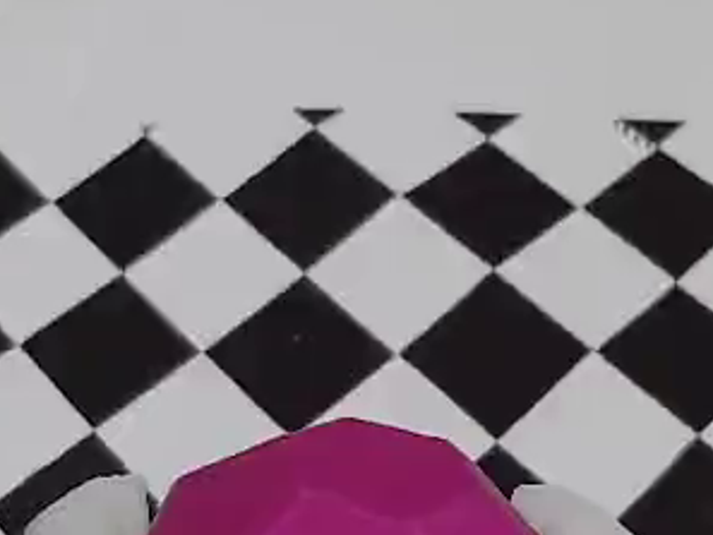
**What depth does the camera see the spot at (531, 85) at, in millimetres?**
roughly 220 mm

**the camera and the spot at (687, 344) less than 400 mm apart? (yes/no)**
yes

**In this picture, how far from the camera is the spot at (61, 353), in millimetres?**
roughly 190 mm

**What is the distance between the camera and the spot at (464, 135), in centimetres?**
roughly 21 cm

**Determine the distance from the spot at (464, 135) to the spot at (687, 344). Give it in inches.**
roughly 2 in

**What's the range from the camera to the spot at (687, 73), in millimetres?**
roughly 221 mm

